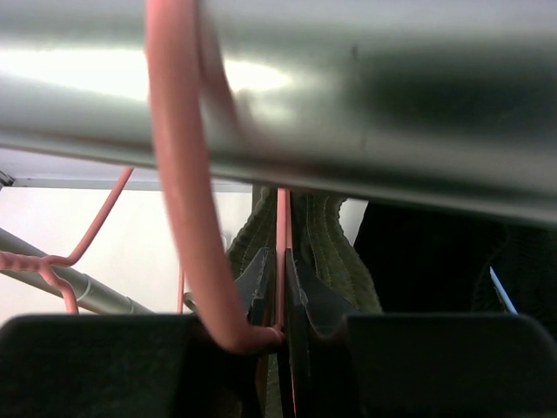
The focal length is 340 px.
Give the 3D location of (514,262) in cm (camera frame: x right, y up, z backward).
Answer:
(15.5, -3.3, -22.5)

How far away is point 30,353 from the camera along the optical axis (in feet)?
0.105

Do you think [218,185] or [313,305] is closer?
[313,305]

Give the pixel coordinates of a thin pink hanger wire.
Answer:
(280, 219)

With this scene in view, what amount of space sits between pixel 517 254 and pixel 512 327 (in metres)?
0.232

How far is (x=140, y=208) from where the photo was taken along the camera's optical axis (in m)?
0.664

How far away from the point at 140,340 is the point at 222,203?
0.624m

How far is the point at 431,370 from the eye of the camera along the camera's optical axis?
3.1cm

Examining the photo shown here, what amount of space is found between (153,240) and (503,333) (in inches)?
25.41

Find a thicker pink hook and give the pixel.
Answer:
(178, 174)

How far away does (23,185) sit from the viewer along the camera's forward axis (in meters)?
0.728

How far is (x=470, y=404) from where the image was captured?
1.14 inches

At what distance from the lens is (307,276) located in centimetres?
10.8

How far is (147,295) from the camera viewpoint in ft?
1.871

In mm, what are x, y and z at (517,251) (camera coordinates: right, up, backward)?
(155, -25, -222)

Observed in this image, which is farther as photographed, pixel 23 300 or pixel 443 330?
pixel 23 300

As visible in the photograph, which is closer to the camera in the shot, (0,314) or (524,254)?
(524,254)

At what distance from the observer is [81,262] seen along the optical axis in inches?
24.25

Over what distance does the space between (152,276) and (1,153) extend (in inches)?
16.24
